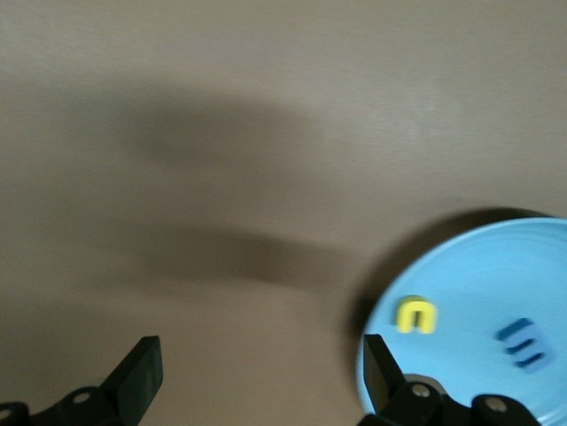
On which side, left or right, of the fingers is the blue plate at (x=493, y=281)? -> right
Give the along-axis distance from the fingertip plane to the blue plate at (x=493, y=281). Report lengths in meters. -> ~0.062 meters
